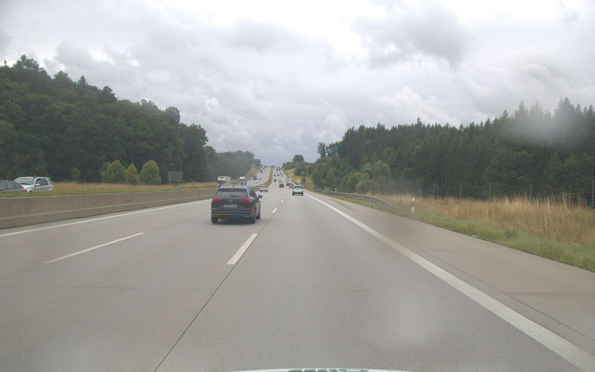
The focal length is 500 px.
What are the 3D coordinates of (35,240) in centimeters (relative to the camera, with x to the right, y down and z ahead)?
(-706, 145, 1321)

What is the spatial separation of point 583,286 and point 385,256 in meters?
4.13

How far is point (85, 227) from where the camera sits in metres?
17.5

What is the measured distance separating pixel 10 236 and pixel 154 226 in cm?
493

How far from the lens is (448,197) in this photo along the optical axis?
119 feet

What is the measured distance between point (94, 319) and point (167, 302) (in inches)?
40.0

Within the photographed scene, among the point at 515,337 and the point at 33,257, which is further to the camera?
the point at 33,257

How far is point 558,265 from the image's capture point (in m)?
9.88

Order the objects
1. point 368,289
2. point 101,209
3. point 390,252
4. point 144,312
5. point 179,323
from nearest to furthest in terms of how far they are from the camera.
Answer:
point 179,323 → point 144,312 → point 368,289 → point 390,252 → point 101,209

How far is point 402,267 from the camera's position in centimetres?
950

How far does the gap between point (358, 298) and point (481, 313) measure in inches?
62.3

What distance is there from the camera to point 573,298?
699cm

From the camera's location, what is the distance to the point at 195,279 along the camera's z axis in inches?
320

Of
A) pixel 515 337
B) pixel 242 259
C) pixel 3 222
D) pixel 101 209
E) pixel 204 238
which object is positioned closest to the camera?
pixel 515 337

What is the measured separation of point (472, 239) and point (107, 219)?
1517 centimetres

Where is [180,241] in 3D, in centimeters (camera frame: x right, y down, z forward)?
(-328, 150, 1347)

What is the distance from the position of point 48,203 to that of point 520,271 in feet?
57.5

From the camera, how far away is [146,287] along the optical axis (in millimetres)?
7503

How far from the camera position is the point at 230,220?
17.0 metres

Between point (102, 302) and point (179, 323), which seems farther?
point (102, 302)

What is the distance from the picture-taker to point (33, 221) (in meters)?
18.4

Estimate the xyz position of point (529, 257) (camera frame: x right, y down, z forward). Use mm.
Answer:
(4975, 1564, 10979)

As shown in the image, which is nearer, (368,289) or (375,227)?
(368,289)
